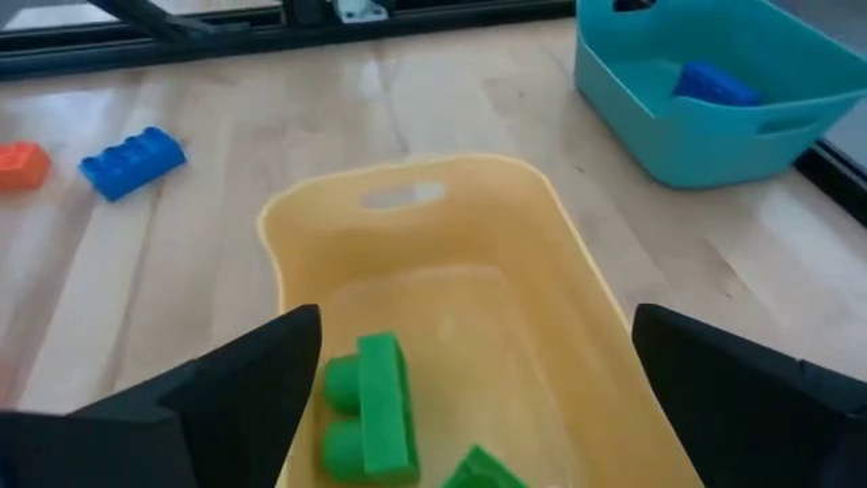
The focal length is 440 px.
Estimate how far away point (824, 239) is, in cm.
28.7
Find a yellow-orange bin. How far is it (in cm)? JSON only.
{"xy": [458, 270], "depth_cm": 26.3}
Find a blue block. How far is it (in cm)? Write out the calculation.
Position in the image: (137, 161)
Edge pixels: (122, 143), (143, 185)
Size in pixels = √((143 - 122)² + (185 - 143)²) = 47 px
Physical size ≈ 3.5 cm
Distance from the camera = focal length × physical size / size in pixels = 440 × 3.5 / 47 = 32.8 cm
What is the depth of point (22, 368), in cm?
23.2
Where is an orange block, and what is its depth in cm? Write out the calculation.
Position in the image: (22, 155)
Edge pixels: (25, 143), (25, 189)
Size in pixels = 189 - 143 = 46 px
Physical size ≈ 3.4 cm
Distance from the camera = focal length × physical size / size in pixels = 440 × 3.4 / 46 = 32.5 cm
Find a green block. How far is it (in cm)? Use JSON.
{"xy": [369, 446], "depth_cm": 17.4}
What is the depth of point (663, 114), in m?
0.287
